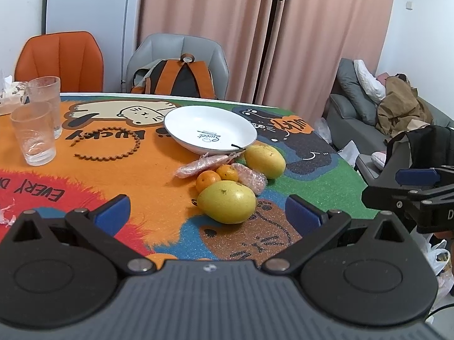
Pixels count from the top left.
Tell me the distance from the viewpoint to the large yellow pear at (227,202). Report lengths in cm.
approximately 30.4 cm
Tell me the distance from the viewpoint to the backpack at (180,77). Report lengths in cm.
approximately 97.6 cm
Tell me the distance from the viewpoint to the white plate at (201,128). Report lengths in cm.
approximately 56.3 cm
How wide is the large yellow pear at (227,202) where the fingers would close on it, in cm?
approximately 7.7 cm
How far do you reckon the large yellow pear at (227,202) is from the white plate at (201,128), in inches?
approximately 11.2 in
